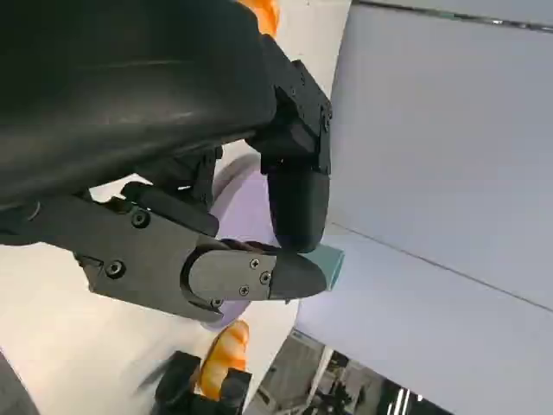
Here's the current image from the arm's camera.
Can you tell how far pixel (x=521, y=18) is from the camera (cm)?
40.2 centimeters
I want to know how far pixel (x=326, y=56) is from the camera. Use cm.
47.6 centimeters
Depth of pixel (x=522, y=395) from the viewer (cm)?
66.2 centimeters
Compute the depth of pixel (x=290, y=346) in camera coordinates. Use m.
3.284 meters
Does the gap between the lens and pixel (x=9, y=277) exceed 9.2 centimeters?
yes
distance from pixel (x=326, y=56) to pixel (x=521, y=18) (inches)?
9.3 inches
